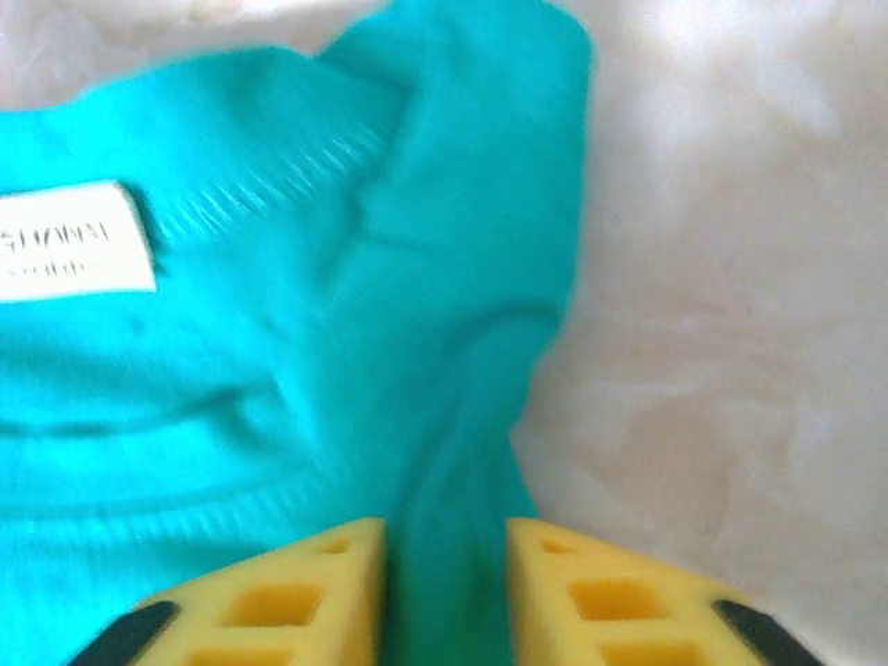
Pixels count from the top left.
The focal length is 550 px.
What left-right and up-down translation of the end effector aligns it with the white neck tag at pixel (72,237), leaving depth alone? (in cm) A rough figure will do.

left: 9 cm, up: 4 cm

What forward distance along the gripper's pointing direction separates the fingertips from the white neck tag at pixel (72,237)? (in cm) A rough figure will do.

about 6 cm

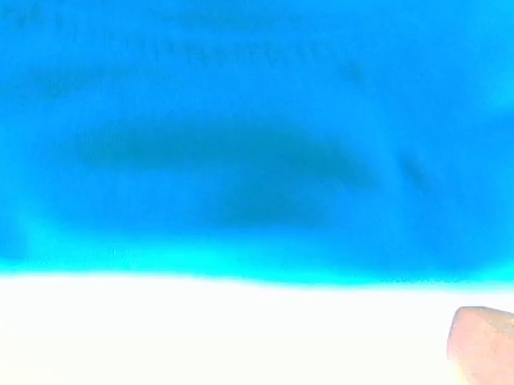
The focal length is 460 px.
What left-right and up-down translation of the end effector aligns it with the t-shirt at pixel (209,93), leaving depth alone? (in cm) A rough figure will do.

left: 0 cm, up: 3 cm

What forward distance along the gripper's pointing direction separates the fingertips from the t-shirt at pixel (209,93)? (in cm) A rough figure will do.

about 6 cm

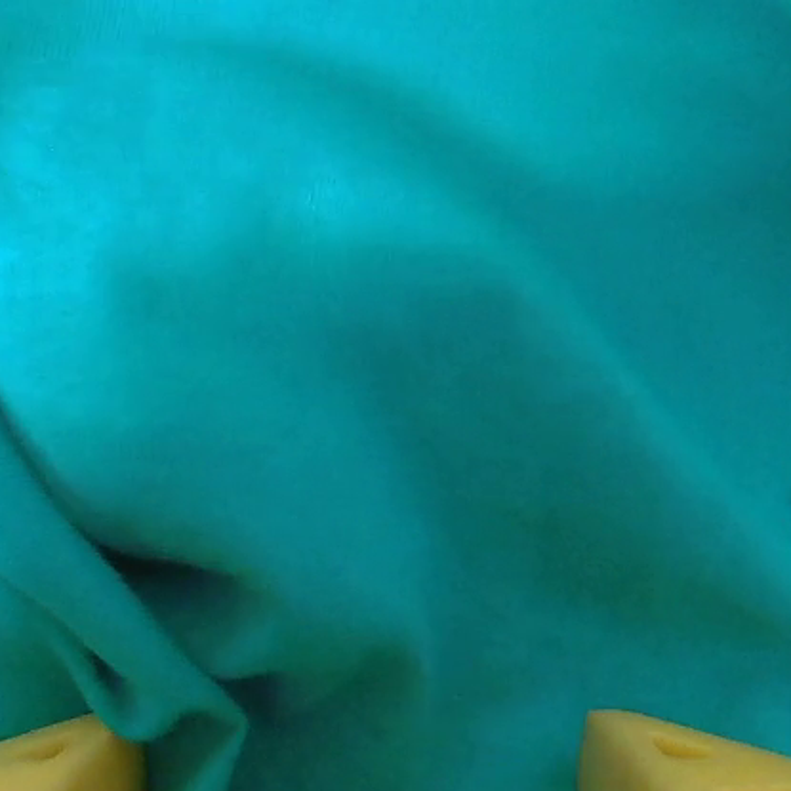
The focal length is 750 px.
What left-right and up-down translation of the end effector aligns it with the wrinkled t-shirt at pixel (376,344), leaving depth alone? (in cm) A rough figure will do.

right: 0 cm, up: 5 cm

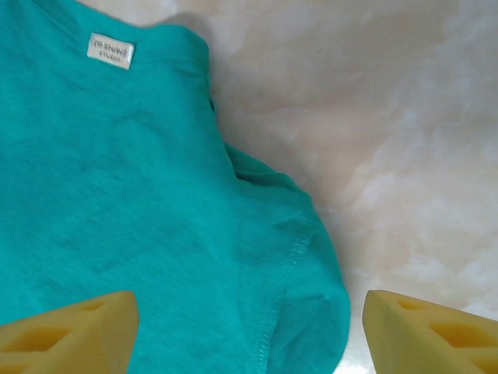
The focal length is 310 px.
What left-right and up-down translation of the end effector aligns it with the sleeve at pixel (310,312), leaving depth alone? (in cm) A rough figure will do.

right: 3 cm, down: 6 cm

